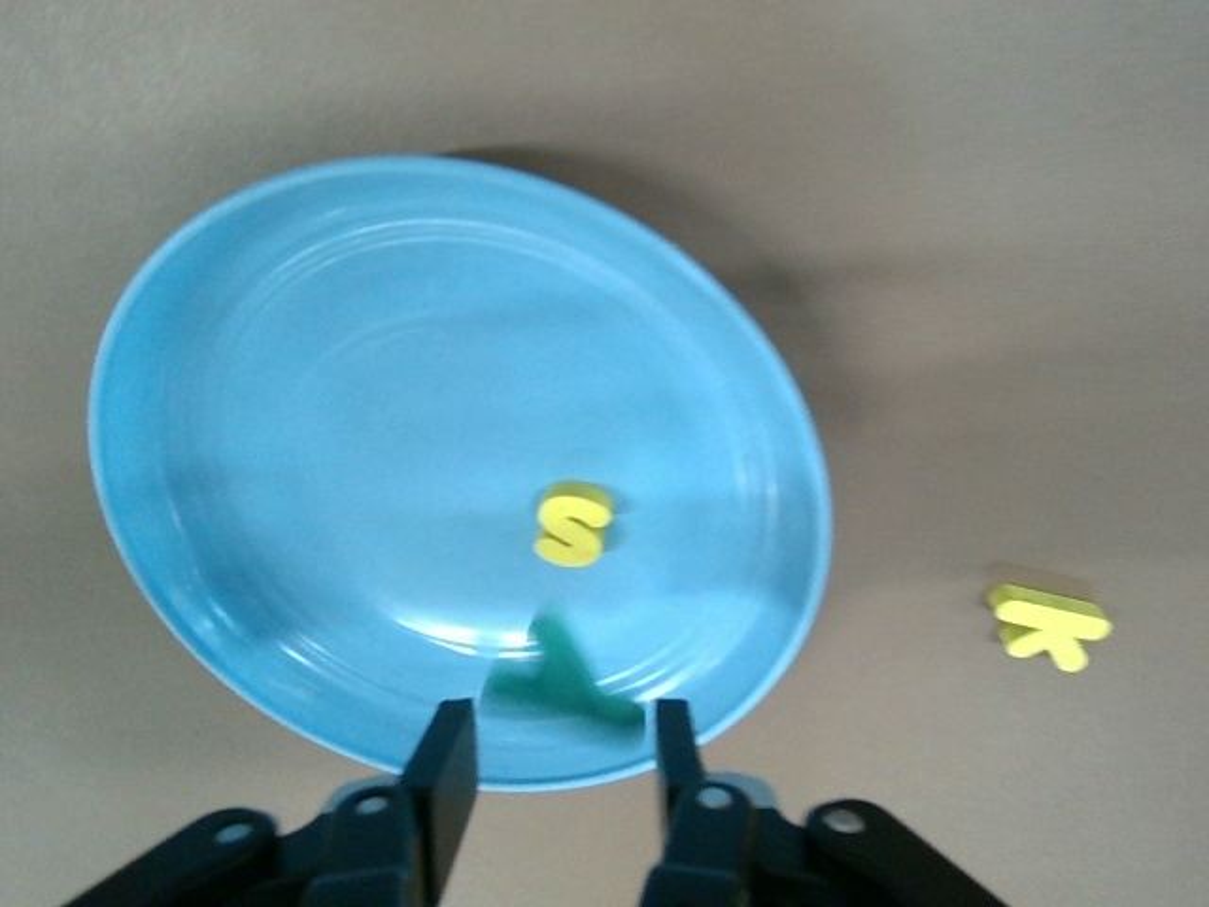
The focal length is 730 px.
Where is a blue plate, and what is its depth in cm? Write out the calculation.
Pixel: (350, 376)
Edges: (120, 302), (799, 642)
Size in the image = √((799 − 120)² + (642 − 302)²) = 759 px
Real size ≈ 18.9 cm
Distance from the camera = focal length × real size / size in the image = 730 × 18.9 / 759 = 18.2 cm
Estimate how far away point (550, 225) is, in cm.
16.3
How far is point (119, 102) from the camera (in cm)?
17.1
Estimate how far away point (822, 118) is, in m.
0.16
